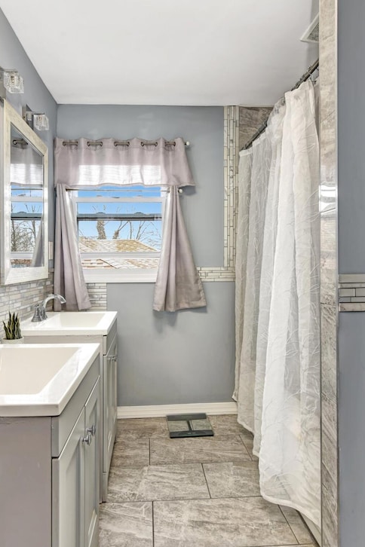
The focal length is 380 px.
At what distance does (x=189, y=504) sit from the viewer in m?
1.94

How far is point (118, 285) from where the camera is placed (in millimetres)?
2975

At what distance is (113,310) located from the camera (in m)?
2.98

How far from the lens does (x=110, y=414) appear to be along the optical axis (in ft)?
7.40

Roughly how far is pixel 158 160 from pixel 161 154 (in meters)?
0.05

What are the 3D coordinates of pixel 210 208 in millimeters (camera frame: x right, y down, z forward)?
(214, -517, 3026)

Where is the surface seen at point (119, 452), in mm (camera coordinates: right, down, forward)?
(-404, 1137, 2443)

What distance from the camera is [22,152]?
202cm

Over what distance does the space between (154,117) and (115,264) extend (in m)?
1.18

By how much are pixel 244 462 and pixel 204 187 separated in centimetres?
195

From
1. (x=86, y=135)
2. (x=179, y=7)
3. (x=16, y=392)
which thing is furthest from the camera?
(x=86, y=135)

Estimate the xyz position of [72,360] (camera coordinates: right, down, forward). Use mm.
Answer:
(-370, 292, 1277)

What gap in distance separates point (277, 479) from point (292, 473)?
0.27 ft

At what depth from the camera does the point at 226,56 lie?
2243 millimetres

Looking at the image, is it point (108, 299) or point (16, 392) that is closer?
point (16, 392)

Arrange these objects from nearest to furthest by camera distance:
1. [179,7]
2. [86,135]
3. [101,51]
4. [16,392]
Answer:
[16,392]
[179,7]
[101,51]
[86,135]

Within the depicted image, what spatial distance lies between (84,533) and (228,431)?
1696mm

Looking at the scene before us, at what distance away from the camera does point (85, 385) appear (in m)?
1.26

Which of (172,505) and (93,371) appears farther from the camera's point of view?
(172,505)

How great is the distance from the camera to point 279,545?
1.69m

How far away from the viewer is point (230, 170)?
3021 millimetres

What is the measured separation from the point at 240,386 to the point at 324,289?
151 centimetres

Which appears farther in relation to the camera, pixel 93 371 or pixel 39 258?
pixel 39 258
